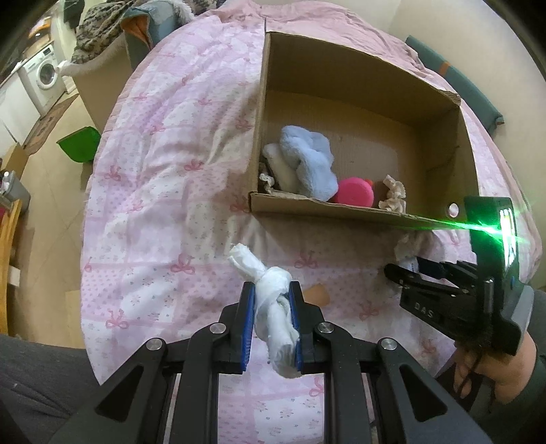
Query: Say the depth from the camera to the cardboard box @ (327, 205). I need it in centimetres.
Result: roughly 14.3 centimetres
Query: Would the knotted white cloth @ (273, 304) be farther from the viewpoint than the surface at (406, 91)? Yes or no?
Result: no
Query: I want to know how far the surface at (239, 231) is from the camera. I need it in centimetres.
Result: roughly 21.2 centimetres
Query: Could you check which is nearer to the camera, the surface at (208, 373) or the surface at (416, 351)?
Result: the surface at (208, 373)
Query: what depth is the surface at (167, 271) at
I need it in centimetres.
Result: roughly 18.6 centimetres
